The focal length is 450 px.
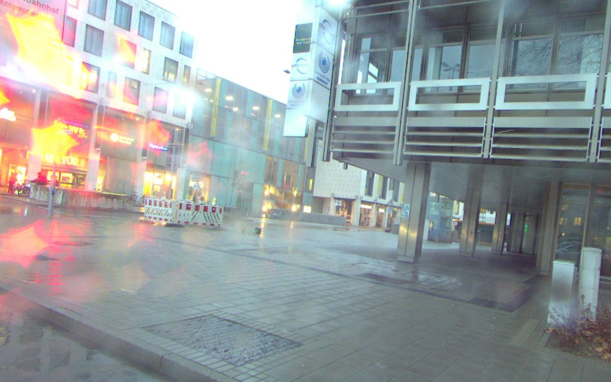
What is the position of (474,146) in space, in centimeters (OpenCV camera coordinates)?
(447, -115, 1146)

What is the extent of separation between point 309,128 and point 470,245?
9302 mm

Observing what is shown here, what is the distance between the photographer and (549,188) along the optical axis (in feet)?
46.9

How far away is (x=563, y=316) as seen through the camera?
6.04m

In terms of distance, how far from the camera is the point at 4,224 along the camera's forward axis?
45.5 ft

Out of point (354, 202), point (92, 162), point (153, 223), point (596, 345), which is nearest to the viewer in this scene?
point (596, 345)

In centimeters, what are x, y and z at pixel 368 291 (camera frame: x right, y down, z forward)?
(119, 182, 823)

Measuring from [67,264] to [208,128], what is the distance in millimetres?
55441

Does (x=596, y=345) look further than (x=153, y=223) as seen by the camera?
No

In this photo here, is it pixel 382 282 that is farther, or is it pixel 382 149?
pixel 382 149

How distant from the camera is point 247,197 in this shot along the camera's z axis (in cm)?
2595

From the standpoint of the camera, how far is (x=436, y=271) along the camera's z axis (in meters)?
12.5

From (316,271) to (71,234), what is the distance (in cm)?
730

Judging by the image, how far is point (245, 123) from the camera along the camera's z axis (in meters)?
67.3

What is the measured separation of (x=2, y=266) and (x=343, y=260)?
26.4 ft

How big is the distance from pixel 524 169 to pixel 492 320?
6839mm

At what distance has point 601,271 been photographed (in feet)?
21.8

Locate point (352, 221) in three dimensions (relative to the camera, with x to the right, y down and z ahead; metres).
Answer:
(8.56, 5.33, 79.22)

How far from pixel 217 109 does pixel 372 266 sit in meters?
53.5

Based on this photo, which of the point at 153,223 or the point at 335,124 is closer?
the point at 335,124

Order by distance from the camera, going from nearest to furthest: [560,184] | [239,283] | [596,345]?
[596,345] < [239,283] < [560,184]

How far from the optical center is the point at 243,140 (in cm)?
6734

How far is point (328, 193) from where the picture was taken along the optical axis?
258 ft
